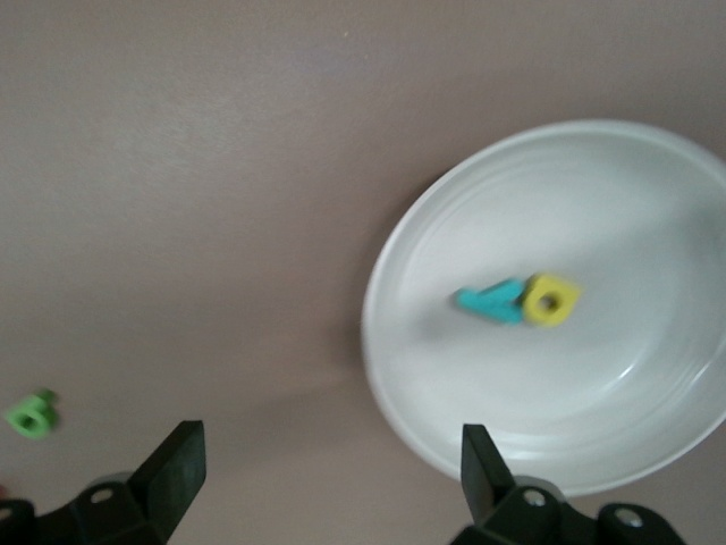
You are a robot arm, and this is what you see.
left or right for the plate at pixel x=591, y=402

right

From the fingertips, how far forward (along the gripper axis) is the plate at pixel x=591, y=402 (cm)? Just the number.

8

